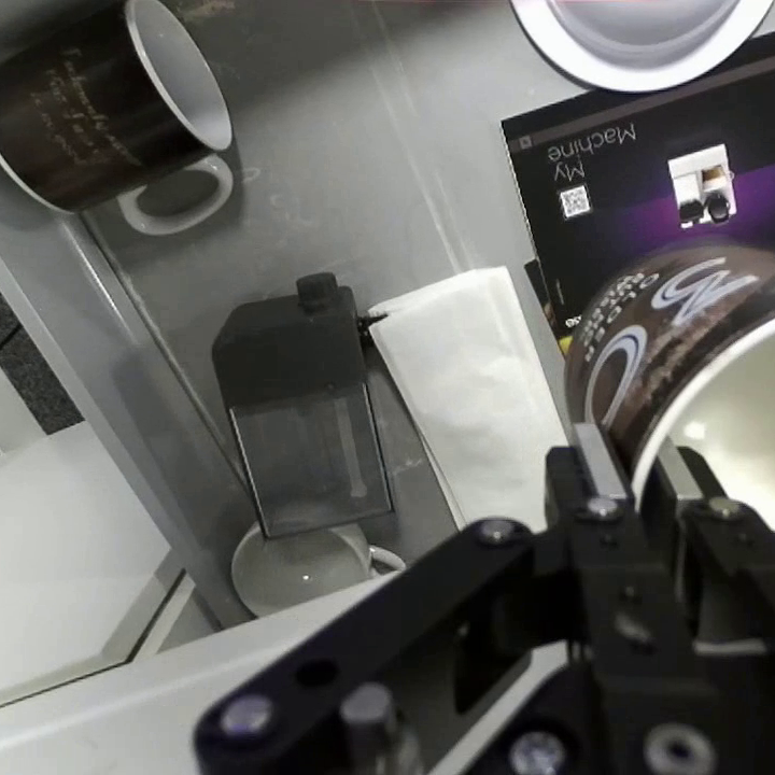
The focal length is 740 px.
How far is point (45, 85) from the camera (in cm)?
37.8
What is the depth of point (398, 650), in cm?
9.4
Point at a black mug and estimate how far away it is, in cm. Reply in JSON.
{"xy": [102, 114], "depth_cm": 38.2}
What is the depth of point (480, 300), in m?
0.481
